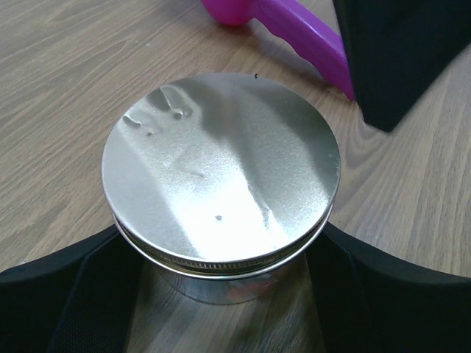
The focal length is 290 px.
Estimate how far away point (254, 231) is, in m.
0.083
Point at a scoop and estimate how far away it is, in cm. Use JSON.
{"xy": [287, 18], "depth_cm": 21.5}
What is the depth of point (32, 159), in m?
0.173
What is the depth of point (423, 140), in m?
0.199
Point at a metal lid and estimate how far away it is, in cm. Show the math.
Location: (221, 165)
Opposite edges: (102, 175), (339, 175)
Apparent size = 339 - 102 = 237 px
True size ~ 7.7 cm
Distance = focal length * true size / apparent size = 290 * 7.7 / 237 = 9.4 cm
